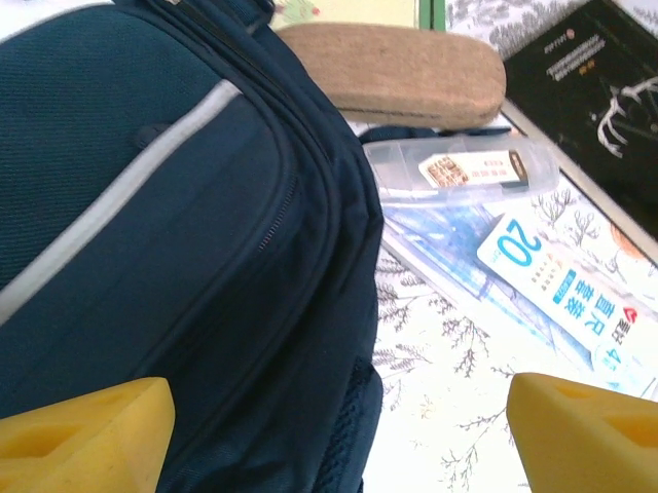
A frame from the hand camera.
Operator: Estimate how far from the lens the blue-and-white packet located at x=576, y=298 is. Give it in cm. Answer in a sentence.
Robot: The camera is 25.3 centimetres from the blue-and-white packet located at x=576, y=298.
